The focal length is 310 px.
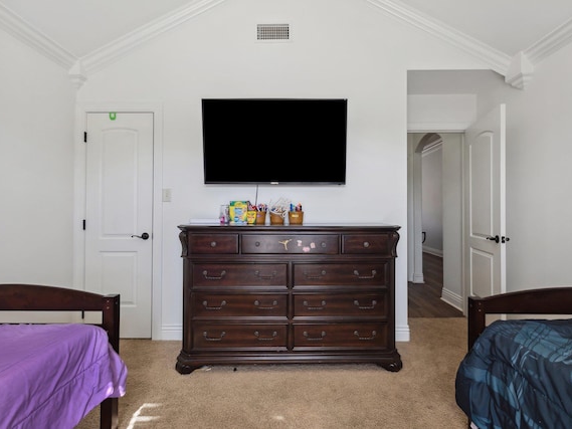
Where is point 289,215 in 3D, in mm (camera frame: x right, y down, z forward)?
(28, 9, 2664)

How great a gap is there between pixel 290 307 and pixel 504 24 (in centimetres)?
278

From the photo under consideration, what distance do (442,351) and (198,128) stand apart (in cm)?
290

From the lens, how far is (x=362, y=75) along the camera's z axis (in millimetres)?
2851

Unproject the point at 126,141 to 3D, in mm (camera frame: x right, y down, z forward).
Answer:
(-1481, -680, 2928)

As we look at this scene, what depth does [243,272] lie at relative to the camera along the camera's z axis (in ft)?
7.48

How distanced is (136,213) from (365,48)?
261cm

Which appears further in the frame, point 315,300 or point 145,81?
point 145,81

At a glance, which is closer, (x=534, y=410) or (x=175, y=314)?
(x=534, y=410)

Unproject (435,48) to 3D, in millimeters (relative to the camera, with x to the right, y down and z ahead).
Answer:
(1392, -1539, 2847)

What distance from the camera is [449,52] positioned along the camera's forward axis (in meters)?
2.84

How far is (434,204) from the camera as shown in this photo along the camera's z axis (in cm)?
825

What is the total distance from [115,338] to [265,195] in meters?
1.67

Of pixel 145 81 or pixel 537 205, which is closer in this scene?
pixel 537 205

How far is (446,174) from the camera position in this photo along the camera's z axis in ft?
13.7

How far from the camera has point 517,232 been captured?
2.71 metres

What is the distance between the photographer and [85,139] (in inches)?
115

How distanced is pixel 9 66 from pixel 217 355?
2529mm

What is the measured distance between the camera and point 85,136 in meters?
2.92

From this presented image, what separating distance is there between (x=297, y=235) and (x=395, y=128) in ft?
4.72

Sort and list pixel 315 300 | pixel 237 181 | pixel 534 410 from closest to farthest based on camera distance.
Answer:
pixel 534 410 → pixel 315 300 → pixel 237 181

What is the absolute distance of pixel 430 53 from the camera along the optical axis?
2852mm

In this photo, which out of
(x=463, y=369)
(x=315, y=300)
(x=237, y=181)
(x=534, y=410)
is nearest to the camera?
(x=534, y=410)
